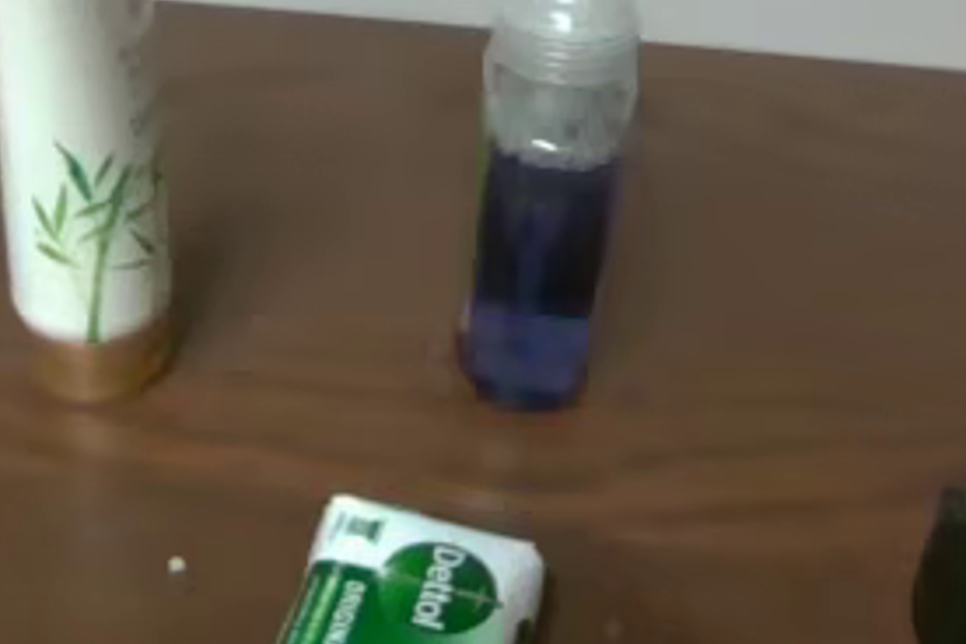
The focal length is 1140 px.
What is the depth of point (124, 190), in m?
0.316
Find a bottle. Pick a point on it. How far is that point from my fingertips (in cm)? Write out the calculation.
Where the fingertips would meet: at (351, 572), depth ≈ 9.5 cm
Bottle: at (561, 43), depth ≈ 31.5 cm
Forward = object depth - fingertip depth = 31.5 - 9.5 = 22.0 cm
Right of the fingertips ≈ 5.8 cm
Down from the fingertips ≈ -6.6 cm
Distance = √(forward² + right² + down²) = √(22.0² + 5.8² + (-6.6)²) = 23.7 cm
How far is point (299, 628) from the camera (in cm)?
25.5
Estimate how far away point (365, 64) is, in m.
0.570
